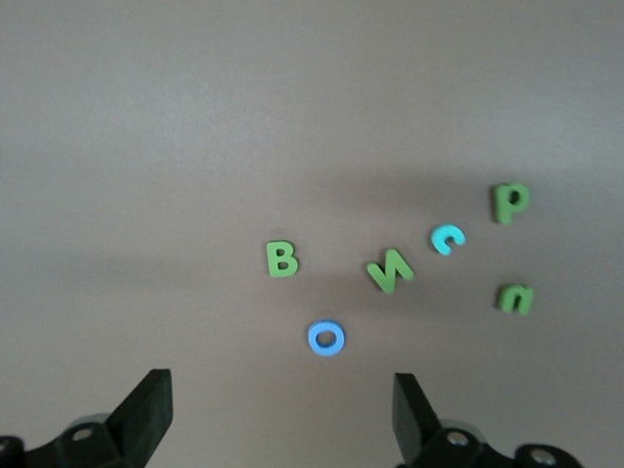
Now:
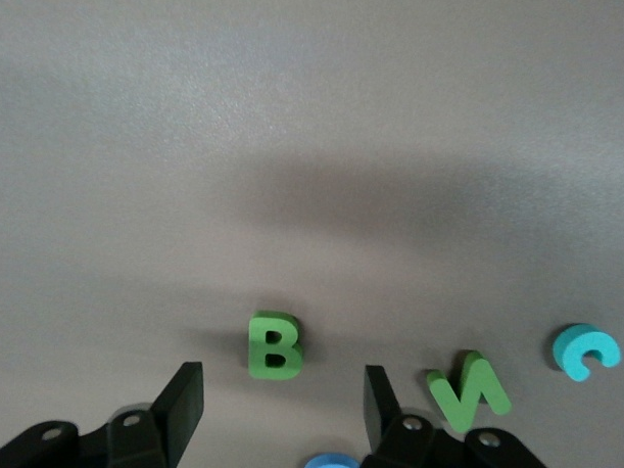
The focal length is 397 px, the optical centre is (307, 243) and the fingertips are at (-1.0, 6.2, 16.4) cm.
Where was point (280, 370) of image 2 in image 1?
[286, 270]
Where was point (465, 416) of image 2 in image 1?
[389, 282]
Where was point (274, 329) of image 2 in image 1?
[280, 248]
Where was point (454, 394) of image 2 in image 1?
[381, 271]
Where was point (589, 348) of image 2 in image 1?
[448, 236]
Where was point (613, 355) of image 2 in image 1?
[459, 236]
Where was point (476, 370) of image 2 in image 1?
[391, 256]
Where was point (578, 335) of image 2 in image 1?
[442, 229]
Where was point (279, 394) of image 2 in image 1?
[288, 286]
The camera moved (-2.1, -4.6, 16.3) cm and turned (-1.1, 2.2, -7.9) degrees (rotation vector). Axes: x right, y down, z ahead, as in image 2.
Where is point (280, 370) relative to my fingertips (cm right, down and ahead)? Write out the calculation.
In image 1: (286, 270)
Lens distortion: small
With the camera's turn undone = (286, 270) rotated by (1.1, -2.2, 7.9) degrees = (268, 258)
Parallax in y = 258 − 370 = -112 px
Pixels from centre = 258 − 243 = 15 px
Depth = (focal length × move down − pixels from centre × move ahead) ÷ parallax = (397 × (-4.6) − 15 × 16.3) ÷ (-112) = (-1826.2 − 244.5) ÷ (-112) = -2070.7 ÷ (-112) = 18.5 cm
Right of the camera = (x − centre x) × depth ÷ focal length = (280 − 307) × 18.5 ÷ 397 = -1.3 cm
Down from the camera = (y − centre y) × depth ÷ focal length = (370 − 243) × 18.5 ÷ 397 = 5.9 cm
Offset = (right, down, depth) − fingertips = (-1.3, 5.9, 18.5) − (-1.0, 6.2, 16.4) = (-0.3, -0.3, 2.1) cm
Between the fingers? no
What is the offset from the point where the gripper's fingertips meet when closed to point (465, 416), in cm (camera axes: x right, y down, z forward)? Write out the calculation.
In image 1: (389, 282)
Lens distortion: small
With the camera's turn undone = (389, 282) rotated by (1.1, -2.2, 7.9) degrees = (368, 284)
Parallax in y = 284 − 416 = -132 px
Pixels from centre = 284 − 243 = 41 px
Depth = (focal length × move down − pixels from centre × move ahead) ÷ parallax = (397 × (-4.6) − 41 × 16.3) ÷ (-132) = (-1826.2 − 668.3) ÷ (-132) = -2494.5 ÷ (-132) = 18.9 cm
Right of the camera = (x − centre x) × depth ÷ focal length = (465 − 307) × 18.9 ÷ 397 = 7.5 cm
Down from the camera = (y − centre y) × depth ÷ focal length = (416 − 243) × 18.9 ÷ 397 = 8.2 cm
Offset = (right, down, depth) − fingertips = (7.5, 8.2, 18.9) − (-1.0, 6.2, 16.4) = (8.5, 2.0, 2.5) cm
Between the fingers? no
